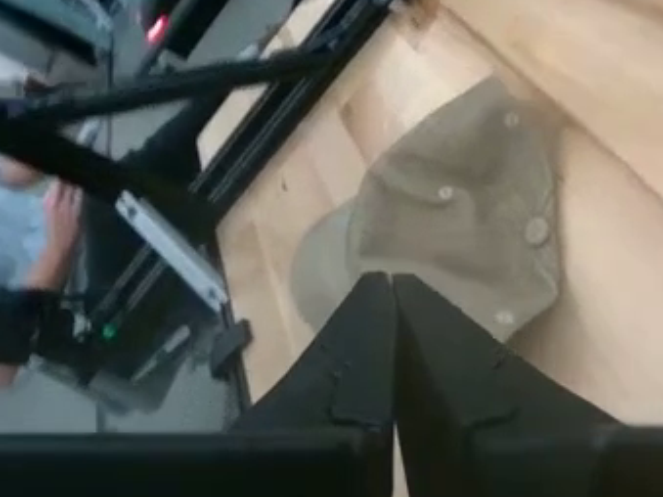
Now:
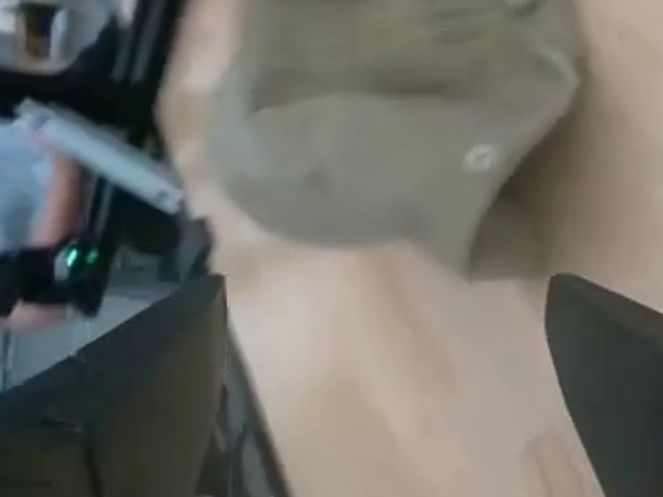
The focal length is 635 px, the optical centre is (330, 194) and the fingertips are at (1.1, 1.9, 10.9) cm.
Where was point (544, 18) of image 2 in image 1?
[544, 254]
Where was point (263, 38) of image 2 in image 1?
[373, 214]
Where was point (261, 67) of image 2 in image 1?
[368, 230]
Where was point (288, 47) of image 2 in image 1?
[389, 224]
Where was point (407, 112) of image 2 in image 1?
[459, 282]
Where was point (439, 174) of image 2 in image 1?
[479, 321]
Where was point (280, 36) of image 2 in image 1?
[385, 216]
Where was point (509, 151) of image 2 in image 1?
[519, 317]
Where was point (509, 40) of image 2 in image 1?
[523, 259]
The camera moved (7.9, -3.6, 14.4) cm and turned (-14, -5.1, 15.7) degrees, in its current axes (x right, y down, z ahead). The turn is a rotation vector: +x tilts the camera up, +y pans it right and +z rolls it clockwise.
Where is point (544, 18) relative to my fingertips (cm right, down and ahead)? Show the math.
Match in image 1: (544, 254)
Lens distortion: small
With the camera's turn undone = (544, 254) rotated by (14, 5.1, -15.7) degrees = (600, 27)
Disparity in x = 600 − 544 = 56 px
Pixels from centre = 600 − 330 = 270 px
Depth = (focal length × move right − pixels from centre × move ahead) / disparity = (635 × 7.9 − 270 × 14.4) / 56 = (5016.5 − 3888) / 56 = 1128.5 / 56 = 20.2 cm
Right of the camera = (x − centre x) × depth / focal length = (544 − 330) × 20.2 / 635 = 6.8 cm
Down from the camera = (y − centre y) × depth / focal length = (18 − 194) × 20.2 / 635 = -5.6 cm
From the fingertips = (right, down, depth) − fingertips = (6.8, -5.6, 20.2) − (1.1, 1.9, 10.9) = (5.7, -7.5, 9.3) cm
Would the fingertips close on that exact spot? no
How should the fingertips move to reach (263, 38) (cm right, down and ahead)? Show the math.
Match in image 1: (373, 214)
Lens distortion: small
With the camera's turn undone = (373, 214) rotated by (14, 5.1, -15.7) degrees = (414, 37)
Disparity in x = 414 − 263 = 151 px
Pixels from centre = 414 − 330 = 84 px
Depth = (focal length × move right − pixels from centre × move ahead) / disparity = (635 × 7.9 − 84 × 14.4) / 151 = (5016.5 − 1209.6) / 151 = 3806.9 / 151 = 25.2 cm
Right of the camera = (x − centre x) × depth / focal length = (263 − 330) × 25.2 / 635 = -2.7 cm
Down from the camera = (y − centre y) × depth / focal length = (38 − 194) × 25.2 / 635 = -6.2 cm
From the fingertips = (right, down, depth) − fingertips = (-2.7, -6.2, 25.2) − (1.1, 1.9, 10.9) = (-3.8, -8.1, 14.3) cm
Would the fingertips close on that exact spot? no
